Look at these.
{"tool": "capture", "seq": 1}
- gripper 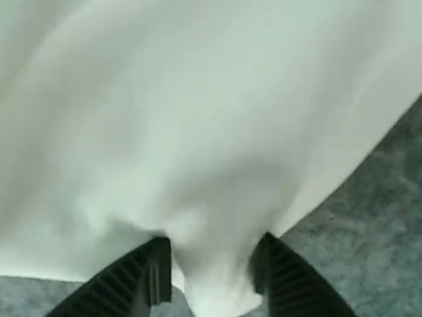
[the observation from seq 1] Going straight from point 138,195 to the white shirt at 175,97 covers one inch.
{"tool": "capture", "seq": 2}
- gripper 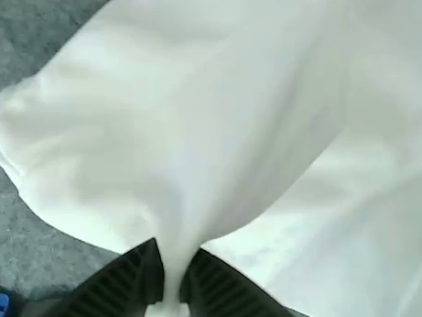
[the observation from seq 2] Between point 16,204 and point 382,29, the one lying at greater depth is point 16,204.
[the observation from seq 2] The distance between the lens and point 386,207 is nine inches.
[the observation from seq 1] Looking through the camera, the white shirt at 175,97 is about four inches away.
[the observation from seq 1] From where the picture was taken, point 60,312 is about four inches away.
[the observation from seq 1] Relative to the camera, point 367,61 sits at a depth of four inches.
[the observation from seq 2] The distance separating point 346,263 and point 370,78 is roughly four inches.
